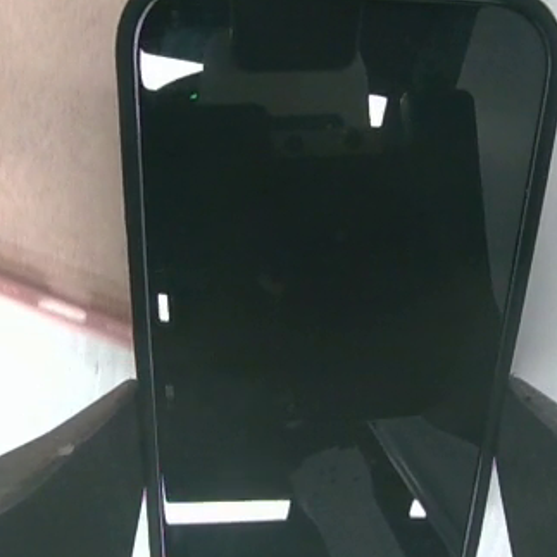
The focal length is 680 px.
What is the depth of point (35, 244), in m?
0.154
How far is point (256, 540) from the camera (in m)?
0.151
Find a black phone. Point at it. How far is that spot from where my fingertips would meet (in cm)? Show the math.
Where the fingertips would meet: at (323, 394), depth: about 14.9 cm
Black phone: at (337, 306), depth: about 13.3 cm
Forward = object depth - fingertip depth = 13.3 - 14.9 = -1.6 cm
Right of the fingertips: about 0.3 cm
Down from the fingertips: about -1.9 cm
Distance = sqrt(forward^2 + right^2 + down^2) = sqrt((-1.6)^2 + 0.3^2 + (-1.9)^2) = 2.5 cm
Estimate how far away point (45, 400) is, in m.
0.173
